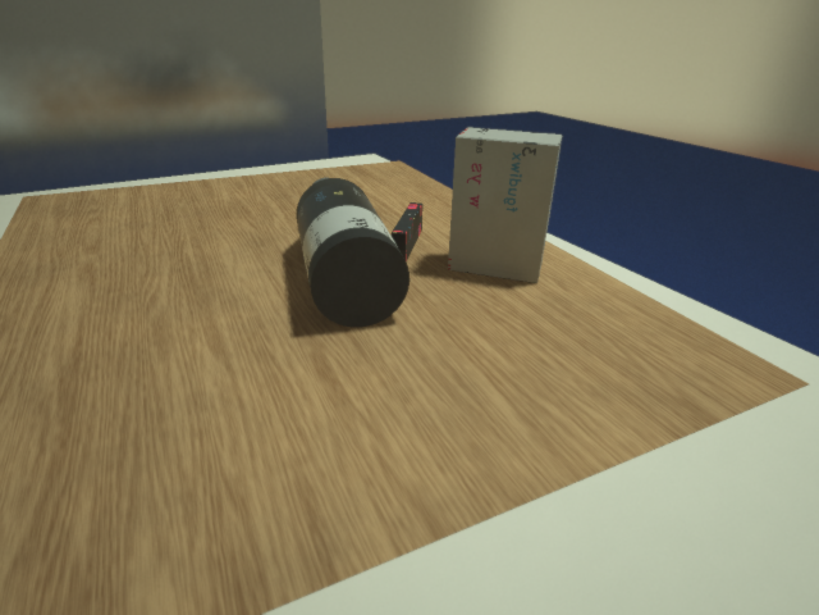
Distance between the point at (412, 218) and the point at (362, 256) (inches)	5
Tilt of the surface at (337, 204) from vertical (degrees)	81
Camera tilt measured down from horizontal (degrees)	29
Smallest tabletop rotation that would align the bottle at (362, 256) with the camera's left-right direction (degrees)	75
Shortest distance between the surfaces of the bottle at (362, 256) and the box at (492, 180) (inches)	2
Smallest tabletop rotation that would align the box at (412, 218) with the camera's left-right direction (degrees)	79
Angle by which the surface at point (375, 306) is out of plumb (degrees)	0
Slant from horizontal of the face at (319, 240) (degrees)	46
